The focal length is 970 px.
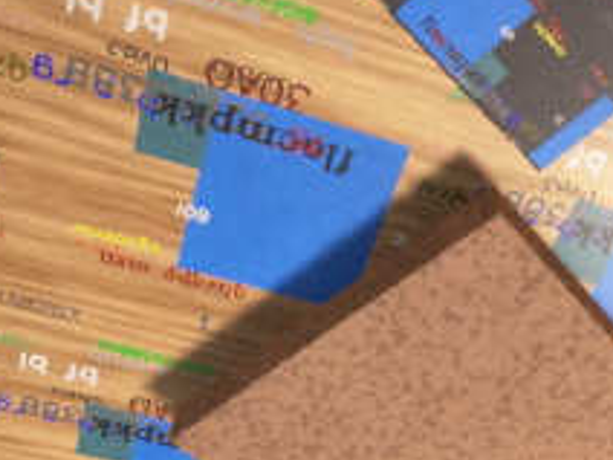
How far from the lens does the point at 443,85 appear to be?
14.76 inches

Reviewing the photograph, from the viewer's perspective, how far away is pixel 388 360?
0.417 metres

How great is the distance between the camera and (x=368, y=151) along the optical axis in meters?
0.392

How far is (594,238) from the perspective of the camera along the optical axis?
406 millimetres

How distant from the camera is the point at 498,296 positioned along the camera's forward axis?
1.298 feet

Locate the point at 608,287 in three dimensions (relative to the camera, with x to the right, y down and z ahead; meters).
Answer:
(0.133, 0.025, 0.418)

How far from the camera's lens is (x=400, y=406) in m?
0.431

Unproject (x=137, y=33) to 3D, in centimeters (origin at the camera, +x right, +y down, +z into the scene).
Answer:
(-6.0, -7.0, 37.3)

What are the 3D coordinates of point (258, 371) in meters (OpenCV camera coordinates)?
(-0.021, 0.063, 0.431)

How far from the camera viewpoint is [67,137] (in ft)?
1.303

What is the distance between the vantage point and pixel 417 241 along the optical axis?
407 millimetres

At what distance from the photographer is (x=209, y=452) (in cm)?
45.2
